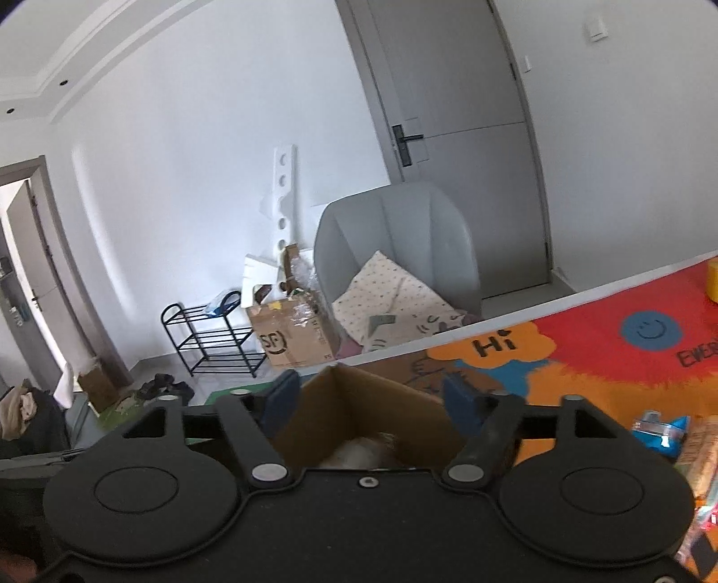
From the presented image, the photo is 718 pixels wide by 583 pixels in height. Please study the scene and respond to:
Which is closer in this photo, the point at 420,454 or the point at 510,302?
the point at 420,454

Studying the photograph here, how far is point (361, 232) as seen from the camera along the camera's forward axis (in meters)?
1.027

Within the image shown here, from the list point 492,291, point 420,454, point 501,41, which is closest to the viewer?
point 420,454

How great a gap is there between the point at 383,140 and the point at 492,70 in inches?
30.16

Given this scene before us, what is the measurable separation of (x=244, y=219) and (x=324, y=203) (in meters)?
0.491

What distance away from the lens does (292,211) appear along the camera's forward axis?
1.761 metres

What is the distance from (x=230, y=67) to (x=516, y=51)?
63.99 inches

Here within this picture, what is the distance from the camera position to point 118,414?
181.1cm

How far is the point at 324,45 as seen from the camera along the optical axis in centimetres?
145.6

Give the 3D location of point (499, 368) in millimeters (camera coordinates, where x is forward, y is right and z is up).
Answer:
(371, 154, -86)

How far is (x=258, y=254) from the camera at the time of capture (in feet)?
6.225

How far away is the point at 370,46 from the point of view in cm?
145.1

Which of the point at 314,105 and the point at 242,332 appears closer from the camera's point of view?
the point at 314,105

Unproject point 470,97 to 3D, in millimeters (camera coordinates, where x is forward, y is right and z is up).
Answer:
(1550, 553, 1087)

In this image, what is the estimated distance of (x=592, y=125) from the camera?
3.351 ft

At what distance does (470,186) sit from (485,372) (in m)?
1.607

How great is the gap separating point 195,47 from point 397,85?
1280mm

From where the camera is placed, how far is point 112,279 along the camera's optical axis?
2.031 meters

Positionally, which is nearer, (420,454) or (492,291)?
(420,454)

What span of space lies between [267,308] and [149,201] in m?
1.146

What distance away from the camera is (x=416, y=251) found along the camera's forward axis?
3.347 feet

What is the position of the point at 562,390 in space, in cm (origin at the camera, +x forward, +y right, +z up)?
(30.4, 20.4, -10.0)

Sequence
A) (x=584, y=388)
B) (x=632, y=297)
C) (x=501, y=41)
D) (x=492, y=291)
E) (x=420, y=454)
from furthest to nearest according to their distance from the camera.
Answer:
(x=492, y=291)
(x=501, y=41)
(x=632, y=297)
(x=584, y=388)
(x=420, y=454)
